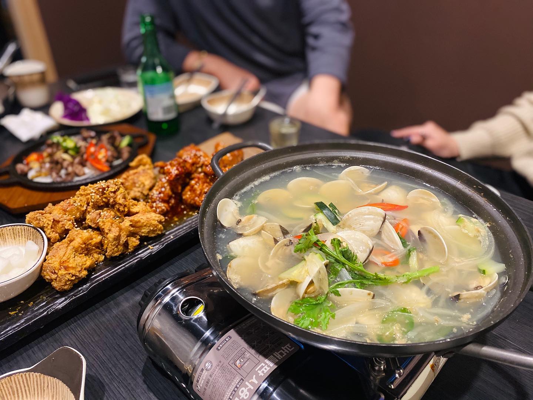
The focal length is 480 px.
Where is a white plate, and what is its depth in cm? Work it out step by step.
Position in the image: (101, 106)
Endpoints: (49, 113), (141, 100)
Apparent size = √((141 − 49)² + (113 − 100)²) = 93 px
Real size ≈ 17.7 cm
Distance from the camera = focal length × real size ÷ apparent size = 480 × 17.7 ÷ 93 = 91.4 cm
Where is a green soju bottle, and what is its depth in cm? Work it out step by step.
Position in the image: (156, 83)
Endpoints: (144, 14), (164, 133)
Apparent size = √((164 − 144)² + (133 − 14)²) = 121 px
Real size ≈ 20.4 cm
Distance from the camera = focal length × real size ÷ apparent size = 480 × 20.4 ÷ 121 = 80.9 cm
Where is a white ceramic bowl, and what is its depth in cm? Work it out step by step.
Position in the image: (235, 109)
Endpoints: (203, 107), (258, 103)
Apparent size = √((258 − 203)² + (107 − 103)²) = 55 px
Real size ≈ 10.0 cm
Distance from the camera = focal length × real size ÷ apparent size = 480 × 10.0 ÷ 55 = 87.3 cm
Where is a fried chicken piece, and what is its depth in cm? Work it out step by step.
Position in the image: (124, 229)
Endpoints: (88, 224), (162, 226)
Apparent size = √((162 − 88)² + (226 − 224)²) = 74 px
Real size ≈ 9.0 cm
Distance from the camera = focal length × real size ÷ apparent size = 480 × 9.0 ÷ 74 = 58.4 cm
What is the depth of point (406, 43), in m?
1.24
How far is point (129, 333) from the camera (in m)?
0.53
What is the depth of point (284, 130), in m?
0.77
